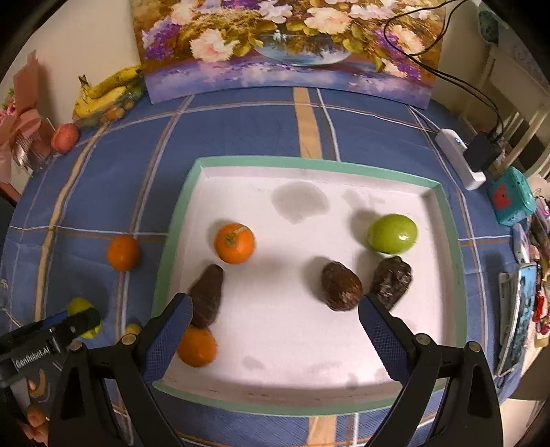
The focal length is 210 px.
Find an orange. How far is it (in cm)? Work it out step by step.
Location: (233, 244)
Endpoints: (234, 222), (234, 263)
Apparent size = 263 - 222 = 41 px
Physical size ≈ 3.3 cm
Distance = focal length × physical size / apparent size = 210 × 3.3 / 41 = 16.9 cm
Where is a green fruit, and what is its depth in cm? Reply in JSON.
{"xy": [392, 235], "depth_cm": 16.3}
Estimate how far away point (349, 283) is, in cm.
14.9
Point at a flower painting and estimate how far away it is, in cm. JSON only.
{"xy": [253, 55], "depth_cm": 25.8}
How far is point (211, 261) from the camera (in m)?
0.188
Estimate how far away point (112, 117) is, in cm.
30.4
